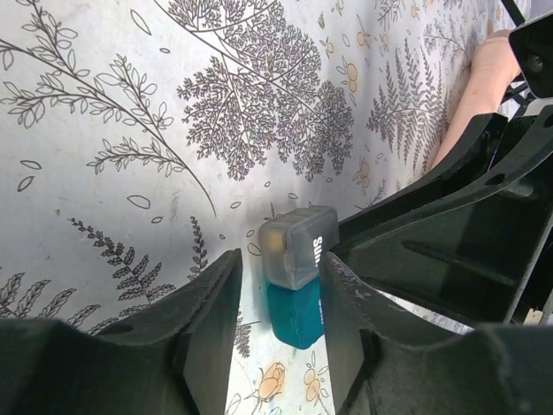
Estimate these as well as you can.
Measured from the camera, the point at x=252, y=221 is 17.0 centimeters away.
The range from the camera to the point at x=21, y=176 is 10.4 centimeters.
Between the point at x=482, y=278 and the point at x=405, y=384, the one more in the foreground is the point at x=405, y=384.
The camera's distance to the point at x=257, y=341 comes out to 17.6 centimeters.
The point at x=449, y=262 lies at roughly 16.7 centimeters from the camera.
The point at x=294, y=288 is at a depth of 16.3 centimeters.
The direct distance between the point at x=21, y=176 and the point at x=252, y=221 works out to 8.9 centimeters.
The distance of the point at x=405, y=384 from the point at x=449, y=262 is about 13.1 centimeters.
